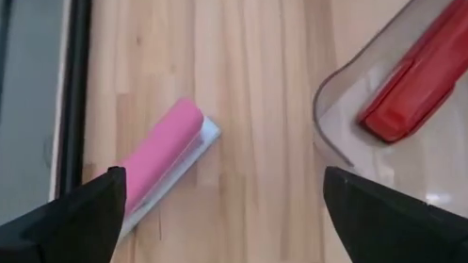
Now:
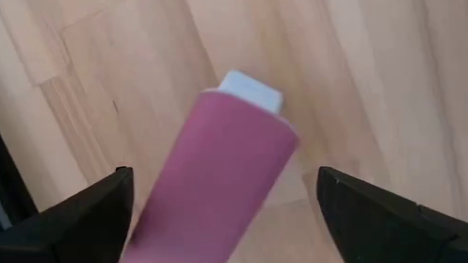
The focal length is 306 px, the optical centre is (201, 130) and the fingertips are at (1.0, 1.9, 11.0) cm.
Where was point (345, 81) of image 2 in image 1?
[248, 125]
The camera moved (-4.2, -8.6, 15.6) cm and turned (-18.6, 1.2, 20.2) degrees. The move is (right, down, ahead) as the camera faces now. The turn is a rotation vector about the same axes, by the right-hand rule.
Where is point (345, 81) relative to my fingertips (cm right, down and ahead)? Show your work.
Match in image 1: (248, 125)
Lens distortion: small
Corrected for the turn = (248, 125) rotated by (18.6, -1.2, -20.2) degrees = (221, 7)
Disparity in x = 221 - 345 = -124 px
Pixels from centre = 221 - 201 = 20 px
Depth = (focal length * move right - pixels from centre * move ahead) / disparity = (306 * (-4.2) - 20 * 15.6) / (-124) = (-1285.2 - 312) / (-124) = -1597.2 / (-124) = 12.9 cm
Right of the camera = (x - centre x) * depth / focal length = (345 - 201) * 12.9 / 306 = 6.1 cm
Down from the camera = (y - centre y) * depth / focal length = (81 - 130) * 12.9 / 306 = -2.1 cm
From the fingertips = (right, down, depth) - fingertips = (6.1, -2.1, 12.9) - (1.0, 1.9, 11.0) = (5.1, -4.0, 1.9) cm
Would closing now pinch that exact spot? no
